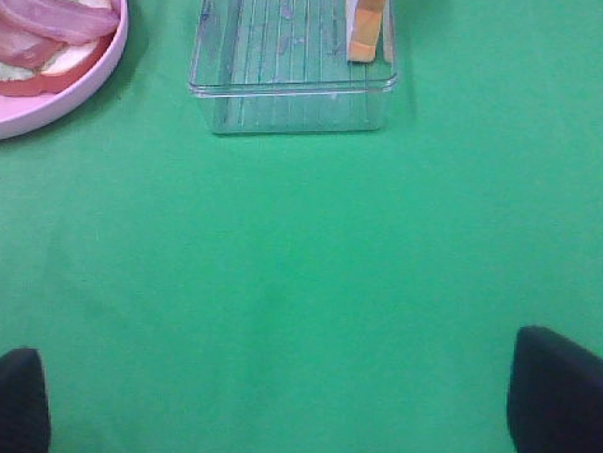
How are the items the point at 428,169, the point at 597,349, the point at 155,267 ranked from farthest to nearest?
the point at 428,169 > the point at 155,267 > the point at 597,349

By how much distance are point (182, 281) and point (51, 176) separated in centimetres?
12.7

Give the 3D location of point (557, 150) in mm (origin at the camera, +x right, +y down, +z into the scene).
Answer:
(158, -47, 406)

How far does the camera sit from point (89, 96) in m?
0.454

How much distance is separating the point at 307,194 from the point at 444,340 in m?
0.122

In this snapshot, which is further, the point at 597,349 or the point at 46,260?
the point at 46,260

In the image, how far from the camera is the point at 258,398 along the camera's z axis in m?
0.327

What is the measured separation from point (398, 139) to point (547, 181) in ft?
0.304

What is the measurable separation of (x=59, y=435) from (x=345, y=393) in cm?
14.7

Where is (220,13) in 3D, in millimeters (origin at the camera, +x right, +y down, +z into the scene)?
(-62, -163, 483)

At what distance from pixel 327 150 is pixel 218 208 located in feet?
0.268

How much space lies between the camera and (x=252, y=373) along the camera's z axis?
335mm

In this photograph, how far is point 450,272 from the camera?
1.189 ft

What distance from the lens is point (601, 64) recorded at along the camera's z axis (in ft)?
1.463

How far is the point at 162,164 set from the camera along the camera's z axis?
41.7cm

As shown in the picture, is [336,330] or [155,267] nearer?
[336,330]

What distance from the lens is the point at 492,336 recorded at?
0.341m

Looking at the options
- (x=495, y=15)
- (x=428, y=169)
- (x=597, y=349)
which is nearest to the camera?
(x=597, y=349)

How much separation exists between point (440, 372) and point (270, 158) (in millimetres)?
172

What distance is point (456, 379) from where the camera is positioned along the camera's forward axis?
329 millimetres

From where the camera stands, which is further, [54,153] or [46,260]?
[54,153]

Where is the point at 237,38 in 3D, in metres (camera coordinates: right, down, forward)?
(-0.049, -0.143, 0.481)

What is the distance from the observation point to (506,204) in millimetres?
386
